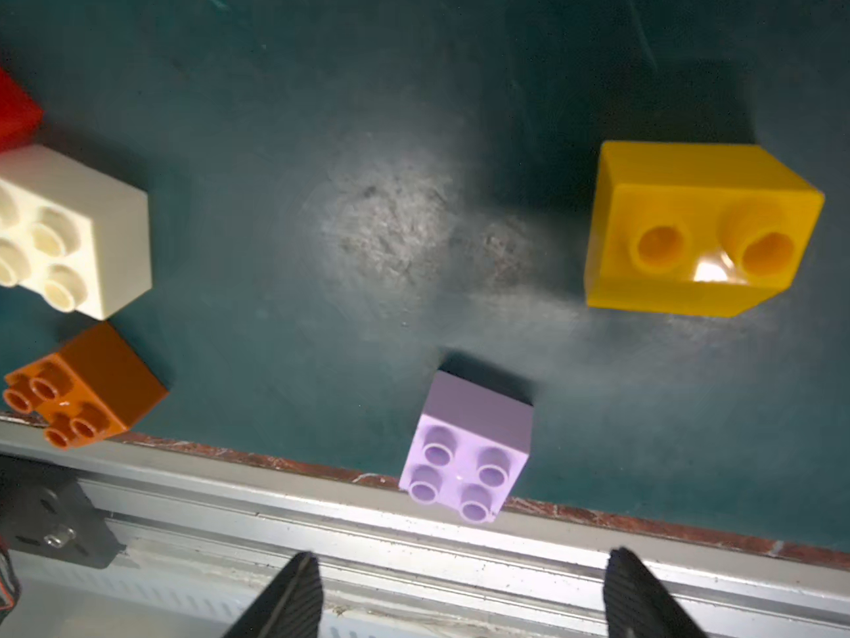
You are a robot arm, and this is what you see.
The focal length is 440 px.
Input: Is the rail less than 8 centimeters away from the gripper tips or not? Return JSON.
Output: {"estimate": false}
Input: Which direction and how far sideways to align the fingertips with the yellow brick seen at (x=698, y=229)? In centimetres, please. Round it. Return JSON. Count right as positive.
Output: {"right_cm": 4}
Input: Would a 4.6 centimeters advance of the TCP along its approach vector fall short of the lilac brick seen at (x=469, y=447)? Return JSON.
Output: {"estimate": false}
